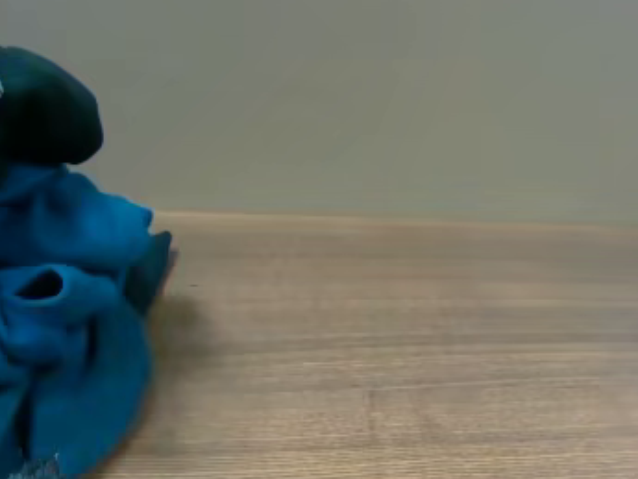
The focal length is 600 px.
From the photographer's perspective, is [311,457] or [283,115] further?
[283,115]

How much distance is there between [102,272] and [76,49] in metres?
0.30

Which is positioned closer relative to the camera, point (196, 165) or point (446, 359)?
point (446, 359)

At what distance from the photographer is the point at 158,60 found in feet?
1.83

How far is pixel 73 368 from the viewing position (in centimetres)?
31.7

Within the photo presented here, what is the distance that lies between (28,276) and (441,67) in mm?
423

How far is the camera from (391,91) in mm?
586

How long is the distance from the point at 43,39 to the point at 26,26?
0.01 m

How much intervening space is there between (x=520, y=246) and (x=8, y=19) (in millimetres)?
509

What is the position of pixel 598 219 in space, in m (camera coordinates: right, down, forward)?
(0.321, -0.024, 0.670)

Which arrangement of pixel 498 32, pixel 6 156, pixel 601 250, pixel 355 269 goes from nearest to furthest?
pixel 6 156 → pixel 355 269 → pixel 498 32 → pixel 601 250

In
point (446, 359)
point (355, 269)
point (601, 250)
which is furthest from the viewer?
point (601, 250)

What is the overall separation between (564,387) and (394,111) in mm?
315

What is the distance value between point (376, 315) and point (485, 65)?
0.915 feet

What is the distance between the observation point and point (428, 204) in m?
0.64

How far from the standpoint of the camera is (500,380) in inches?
15.88

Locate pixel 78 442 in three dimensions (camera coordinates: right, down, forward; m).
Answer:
(-0.120, 0.102, 0.303)

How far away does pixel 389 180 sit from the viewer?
2.062 feet

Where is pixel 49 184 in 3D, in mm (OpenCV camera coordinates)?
(-149, -30, 347)

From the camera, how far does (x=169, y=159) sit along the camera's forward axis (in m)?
0.60

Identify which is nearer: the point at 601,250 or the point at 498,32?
the point at 498,32

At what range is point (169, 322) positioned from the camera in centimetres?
44.1

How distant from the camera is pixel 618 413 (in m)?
0.38
